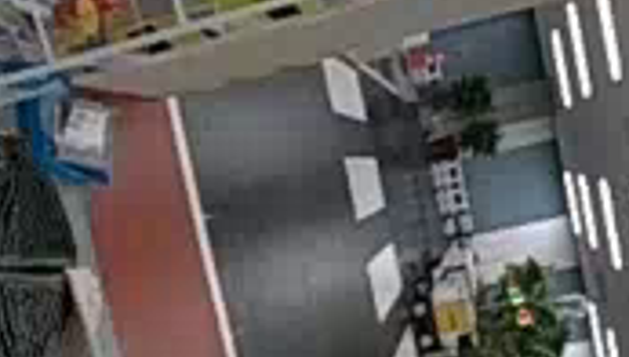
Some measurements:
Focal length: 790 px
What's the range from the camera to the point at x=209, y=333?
approx. 118.9 in
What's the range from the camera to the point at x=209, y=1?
approx. 59.9 in
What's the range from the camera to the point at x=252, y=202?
approx. 157.8 in
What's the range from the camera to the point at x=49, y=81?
approx. 63.5 in
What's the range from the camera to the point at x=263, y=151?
approx. 172.2 in
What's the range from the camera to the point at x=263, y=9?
approx. 57.5 in
